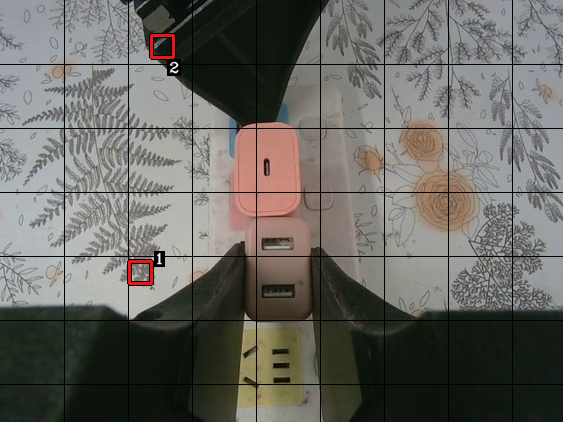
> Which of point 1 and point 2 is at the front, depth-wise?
Point 2
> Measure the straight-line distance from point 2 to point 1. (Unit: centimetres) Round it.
14 centimeters
